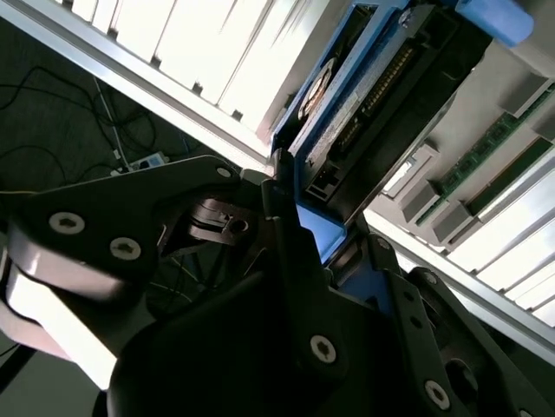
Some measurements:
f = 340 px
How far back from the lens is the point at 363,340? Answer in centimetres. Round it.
8 centimetres.
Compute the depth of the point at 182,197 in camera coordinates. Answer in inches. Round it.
4 inches.
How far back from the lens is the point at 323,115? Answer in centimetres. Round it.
15 centimetres.
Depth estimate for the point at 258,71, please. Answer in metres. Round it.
0.27 metres.
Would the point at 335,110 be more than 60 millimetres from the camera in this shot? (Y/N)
Y.
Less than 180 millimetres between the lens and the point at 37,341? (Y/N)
Y.
